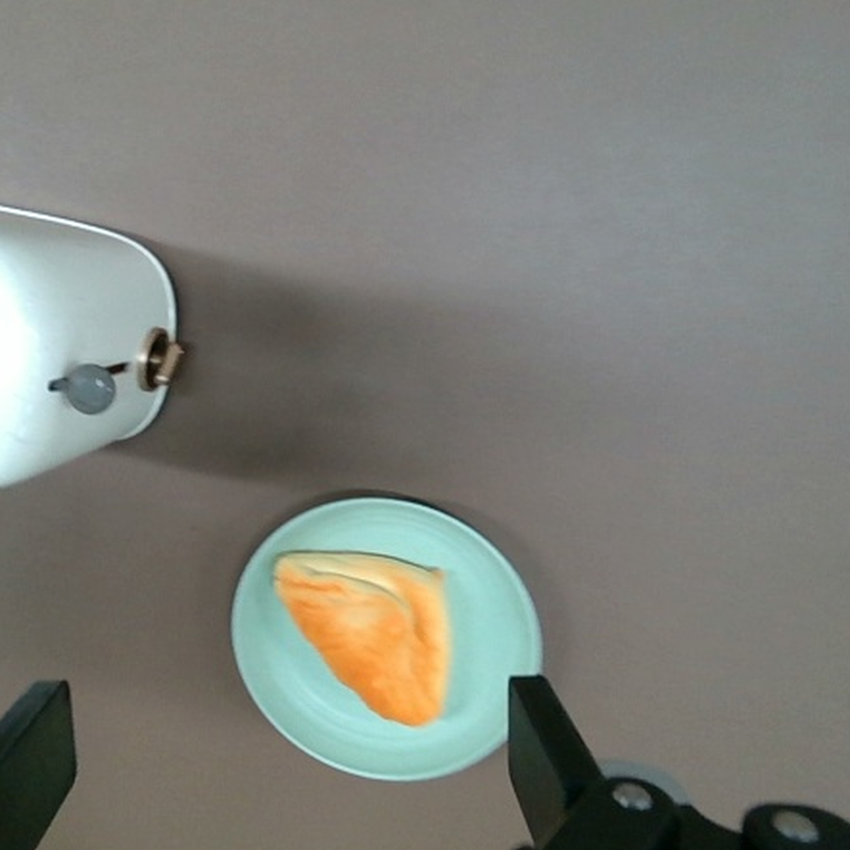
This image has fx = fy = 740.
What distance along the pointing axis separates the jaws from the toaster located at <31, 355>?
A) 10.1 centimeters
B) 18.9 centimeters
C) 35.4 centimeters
B)
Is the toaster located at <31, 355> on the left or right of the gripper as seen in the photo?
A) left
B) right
A)
